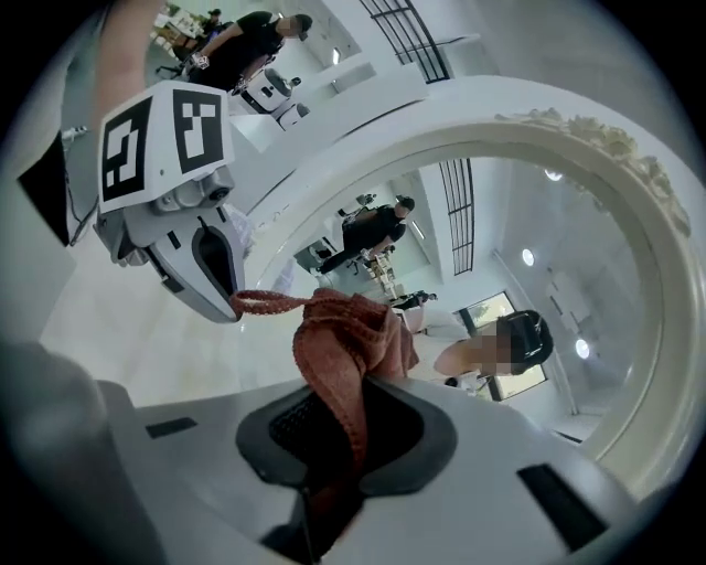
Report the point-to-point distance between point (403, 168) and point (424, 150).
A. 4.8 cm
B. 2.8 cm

A.

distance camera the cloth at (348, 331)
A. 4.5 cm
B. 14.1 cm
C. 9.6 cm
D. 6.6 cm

C.

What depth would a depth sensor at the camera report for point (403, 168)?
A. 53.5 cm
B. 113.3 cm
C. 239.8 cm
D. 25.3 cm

D.

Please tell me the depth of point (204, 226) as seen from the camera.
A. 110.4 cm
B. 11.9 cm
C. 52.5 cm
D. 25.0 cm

B.

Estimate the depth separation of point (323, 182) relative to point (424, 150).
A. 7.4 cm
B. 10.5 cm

A.

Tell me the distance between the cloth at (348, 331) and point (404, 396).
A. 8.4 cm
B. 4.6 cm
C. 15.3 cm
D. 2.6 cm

B.

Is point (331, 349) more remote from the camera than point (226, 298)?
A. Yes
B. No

B.

